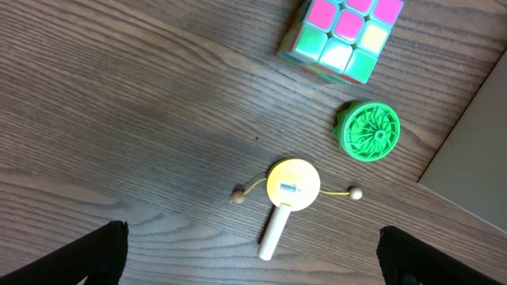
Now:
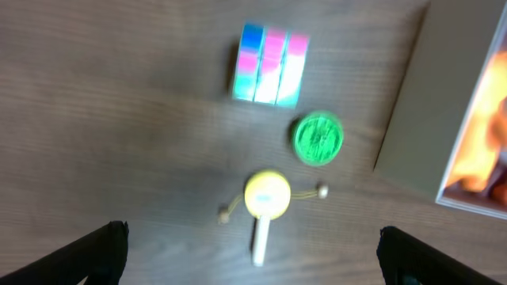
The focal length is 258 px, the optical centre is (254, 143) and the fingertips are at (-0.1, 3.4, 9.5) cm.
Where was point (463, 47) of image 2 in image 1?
out of view
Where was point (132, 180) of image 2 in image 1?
[141, 129]
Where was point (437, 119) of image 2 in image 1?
out of view
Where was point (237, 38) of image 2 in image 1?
out of view
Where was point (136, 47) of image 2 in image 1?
out of view
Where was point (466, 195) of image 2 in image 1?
out of view
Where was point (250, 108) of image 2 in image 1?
[298, 80]
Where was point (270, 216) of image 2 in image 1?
[292, 207]
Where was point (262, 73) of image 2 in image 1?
[337, 29]
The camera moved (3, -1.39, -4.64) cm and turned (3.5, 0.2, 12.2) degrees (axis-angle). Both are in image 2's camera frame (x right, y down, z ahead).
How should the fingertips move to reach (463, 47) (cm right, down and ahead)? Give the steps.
Same point in image 1: out of view, so can't triangulate
Estimated depth ≈ 21.8 cm
Right of the camera ≈ 17.9 cm
Down from the camera ≈ -8.2 cm
Offset = (right, down, depth) - fingertips = (17.9, -8.2, 21.8) - (-0.1, 3.4, 9.5) = (18.0, -11.6, 12.3) cm
Would closing now pinch that exact spot? no
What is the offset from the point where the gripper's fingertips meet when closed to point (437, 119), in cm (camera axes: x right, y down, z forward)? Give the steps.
Same point in image 1: out of view, so can't triangulate
Estimated depth ≈ 22.8 cm
Right of the camera ≈ 16.3 cm
Down from the camera ≈ -2.2 cm
Offset = (right, down, depth) - fingertips = (16.3, -2.2, 22.8) - (-0.1, 3.4, 9.5) = (16.4, -5.6, 13.3) cm
Would closing now pinch that exact spot? no
